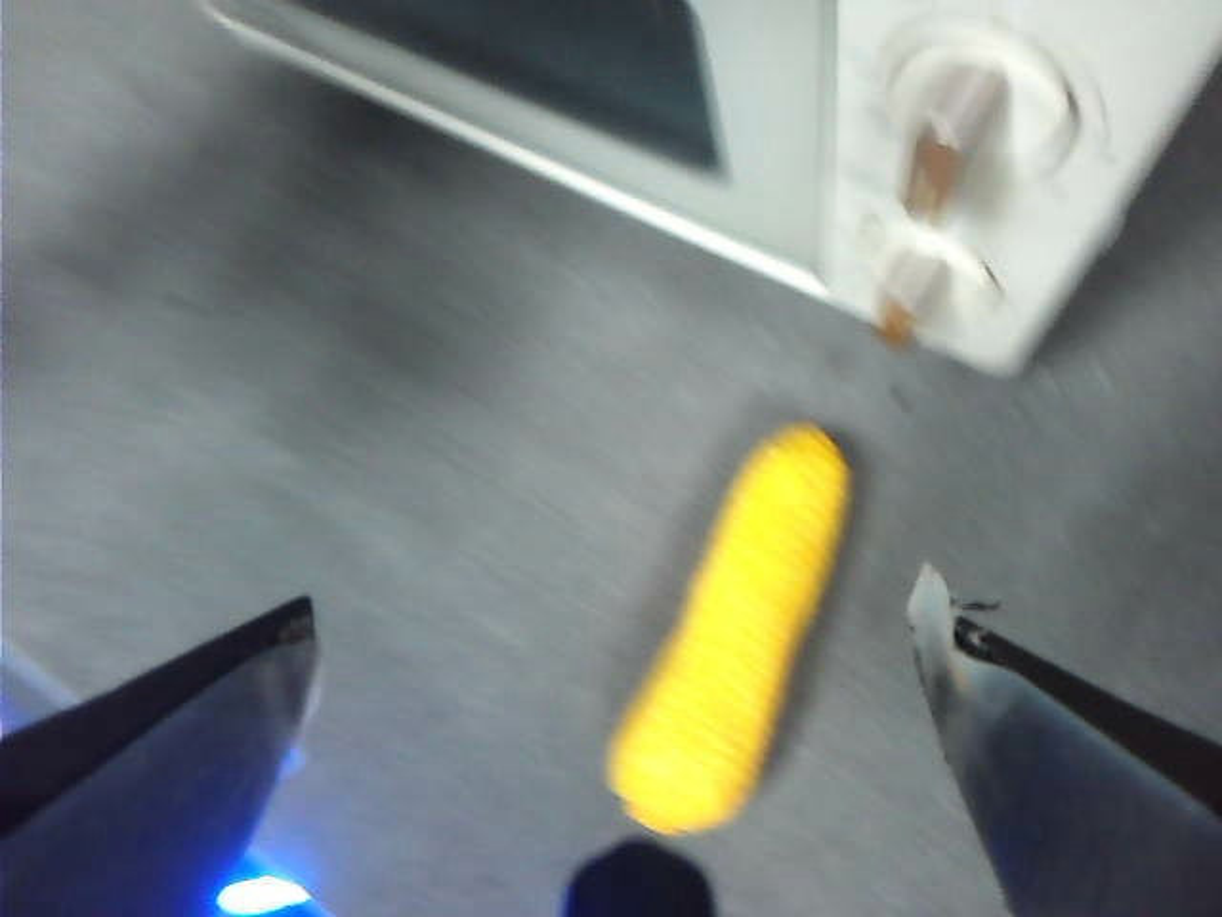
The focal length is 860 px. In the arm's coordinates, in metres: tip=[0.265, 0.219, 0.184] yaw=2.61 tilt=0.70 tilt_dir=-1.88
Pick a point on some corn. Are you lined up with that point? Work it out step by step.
Corn: pixel (736, 633)
Spot straight below the gripper: (707, 677)
Error right in the image ≈ 0.010 m
Error up in the image ≈ 0.014 m
Image right, in the arm's axes = (cos(yaw), sin(yaw)) = (cos(2.61), sin(2.61)) = (-0.862, 0.507)
Image up, in the arm's axes = (-sin(yaw), cos(yaw)) = (-0.507, -0.862)
Move = error right * image right + error up * image up = 0.010 * (-0.862, 0.507) + 0.014 * (-0.507, -0.862) = (-0.016, -0.007) m
Goal = tip + move = (0.265, 0.219) + (-0.016, -0.007) = (0.249, 0.212) m
Length of the move = sqrt((-0.016)^2 + (-0.007)^2) = 0.017 m
Lined up (within 0.02 m)? 0.017 < 0.02, so yes
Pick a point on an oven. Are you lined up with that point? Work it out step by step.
Oven: pixel (917, 115)
Spot straight below the gripper: (707, 677)
Error right in the image ≈ 0.053 m
Error up in the image ≈ 0.091 m
Image right, in the arm's axes = (cos(yaw), sin(yaw)) = (cos(2.61), sin(2.61)) = (-0.862, 0.507)
Image up, in the arm's axes = (-sin(yaw), cos(yaw)) = (-0.507, -0.862)
Move = error right * image right + error up * image up = 0.053 * (-0.862, 0.507) + 0.091 * (-0.507, -0.862) = (-0.092, -0.052) m
Goal = tip + move = (0.265, 0.219) + (-0.092, -0.052) = (0.173, 0.167) m
Length of the move = sqrt((-0.092)^2 + (-0.052)^2) = 0.106 m
Lined up (within 0.02 m)? 0.106 >= 0.02, so no
